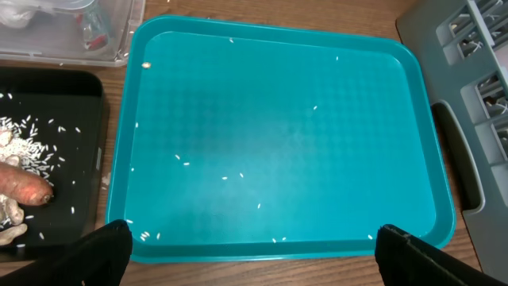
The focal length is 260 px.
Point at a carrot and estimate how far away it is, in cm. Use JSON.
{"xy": [24, 186], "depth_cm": 24.2}
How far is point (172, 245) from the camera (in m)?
0.274
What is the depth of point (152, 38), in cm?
34.0
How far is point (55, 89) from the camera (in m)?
0.293
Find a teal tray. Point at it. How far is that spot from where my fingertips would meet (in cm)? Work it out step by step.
Where the fingertips would meet: pixel (252, 235), depth ≈ 9.5 cm
Teal tray: pixel (288, 108), depth ≈ 34.5 cm
Ahead = object depth − fingertip depth = 34.5 − 9.5 = 25.0 cm
Right of the fingertips ≈ 4.6 cm
Down from the fingertips ≈ -8.1 cm
Total distance = √(ahead² + right² + down²) = √(25.0² + 4.6² + (-8.1)²) = 26.7 cm
